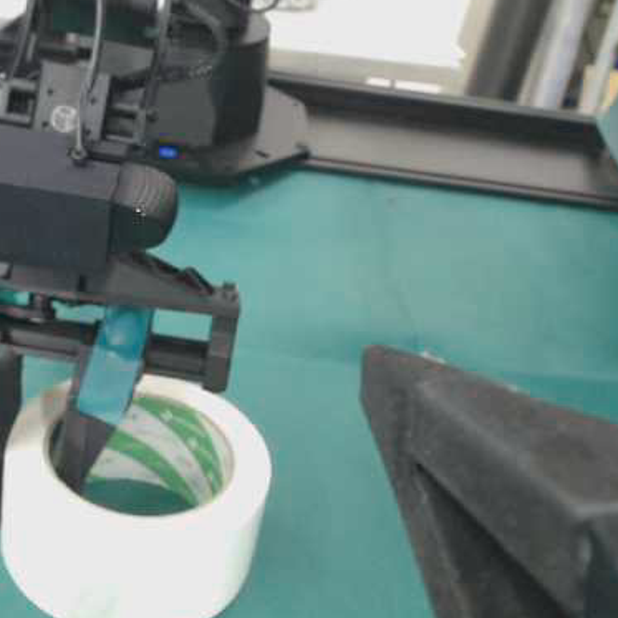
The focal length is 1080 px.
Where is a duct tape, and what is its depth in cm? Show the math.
Pixel: (115, 574)
Endpoints: (2, 549), (268, 457)
Apparent span = sqrt((268 - 2)**2 + (549 - 457)**2) = 281 px
Physical span ~ 10.5 cm
Distance from the camera = focal length * physical span / apparent span = 1080 * 10.5 / 281 = 40.4 cm
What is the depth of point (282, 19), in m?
1.39
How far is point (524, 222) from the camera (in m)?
0.77
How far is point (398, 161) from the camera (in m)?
0.85
